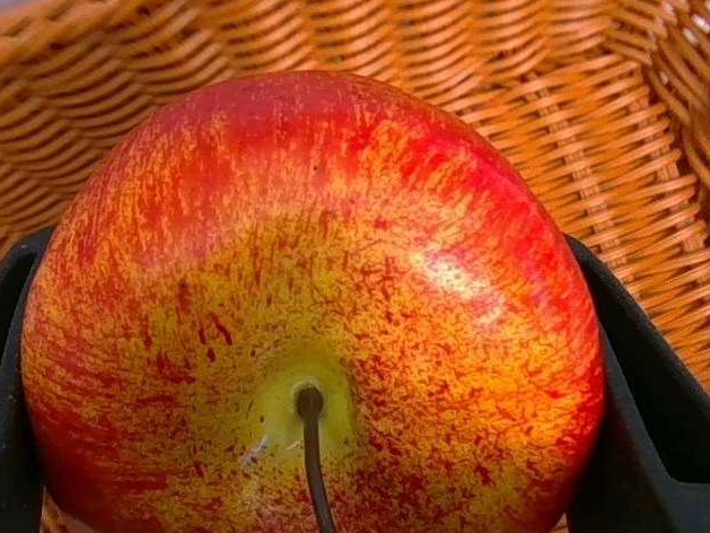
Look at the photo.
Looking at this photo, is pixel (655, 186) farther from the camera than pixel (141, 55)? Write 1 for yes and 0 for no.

1

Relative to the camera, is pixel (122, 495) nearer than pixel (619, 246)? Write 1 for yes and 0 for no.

1

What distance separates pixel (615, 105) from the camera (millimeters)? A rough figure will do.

251 mm

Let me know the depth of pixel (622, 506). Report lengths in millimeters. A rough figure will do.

91 mm

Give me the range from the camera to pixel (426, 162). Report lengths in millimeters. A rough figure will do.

88 mm

